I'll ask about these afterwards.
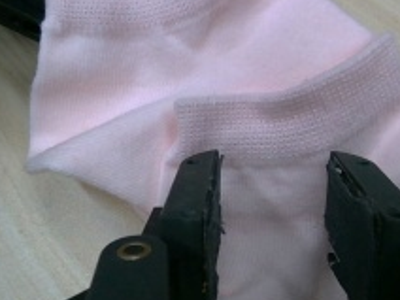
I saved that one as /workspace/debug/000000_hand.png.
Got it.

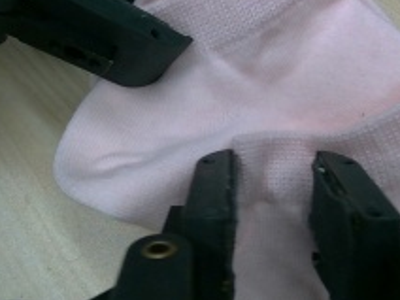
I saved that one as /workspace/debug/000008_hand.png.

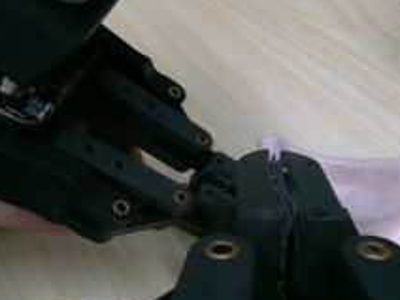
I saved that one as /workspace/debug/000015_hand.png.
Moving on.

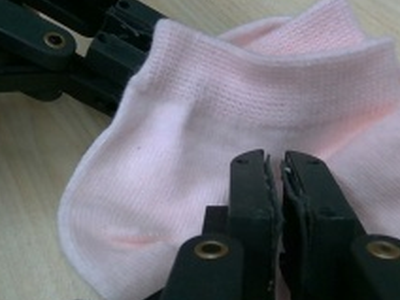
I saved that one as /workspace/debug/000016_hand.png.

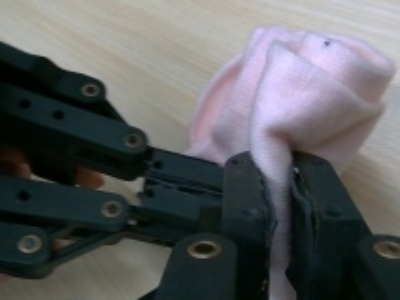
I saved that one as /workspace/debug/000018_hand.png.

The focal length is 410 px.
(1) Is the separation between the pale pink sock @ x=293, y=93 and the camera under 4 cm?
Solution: no
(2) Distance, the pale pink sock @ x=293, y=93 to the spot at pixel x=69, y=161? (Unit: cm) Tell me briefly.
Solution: About 7.9 cm apart.
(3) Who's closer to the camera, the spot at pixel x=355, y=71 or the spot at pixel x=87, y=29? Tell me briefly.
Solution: The spot at pixel x=355, y=71, it seems.
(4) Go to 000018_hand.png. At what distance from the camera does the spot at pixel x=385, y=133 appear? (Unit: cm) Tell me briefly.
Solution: Approximately 14.2 cm.
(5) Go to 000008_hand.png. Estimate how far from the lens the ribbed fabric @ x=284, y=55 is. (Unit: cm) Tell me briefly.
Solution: Somewhere near 9.9 cm.
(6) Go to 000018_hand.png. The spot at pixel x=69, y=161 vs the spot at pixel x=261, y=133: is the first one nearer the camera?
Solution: no
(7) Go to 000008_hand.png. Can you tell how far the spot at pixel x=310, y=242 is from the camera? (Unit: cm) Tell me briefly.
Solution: Close to 9.1 cm.
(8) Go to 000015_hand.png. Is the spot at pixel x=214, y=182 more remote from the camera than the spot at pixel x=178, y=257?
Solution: no
